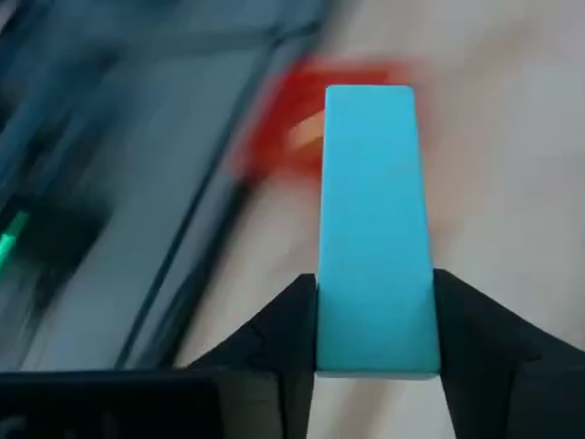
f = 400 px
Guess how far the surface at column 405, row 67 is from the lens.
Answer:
37.8cm, roughly.
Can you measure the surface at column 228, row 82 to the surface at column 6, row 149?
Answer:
It comes to 137.1cm.
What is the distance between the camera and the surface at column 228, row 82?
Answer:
Estimated at 217.7cm.
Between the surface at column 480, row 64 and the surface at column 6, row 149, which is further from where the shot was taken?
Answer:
It would be the surface at column 6, row 149.
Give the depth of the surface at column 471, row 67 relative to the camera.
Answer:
33.2cm, roughly.
